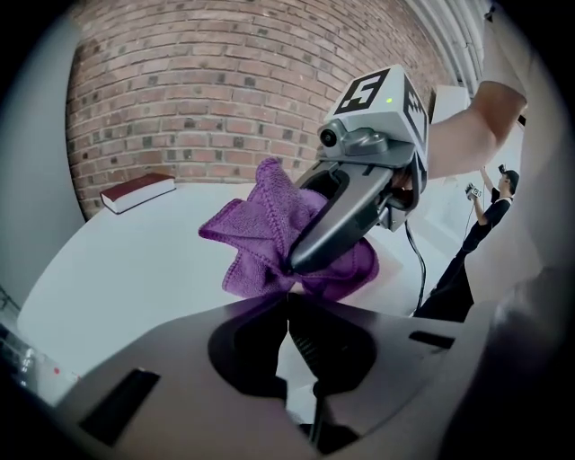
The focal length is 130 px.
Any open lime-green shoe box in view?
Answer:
No
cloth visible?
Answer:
Yes
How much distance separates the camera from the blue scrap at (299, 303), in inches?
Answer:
No blue scrap in view, so I can't say.
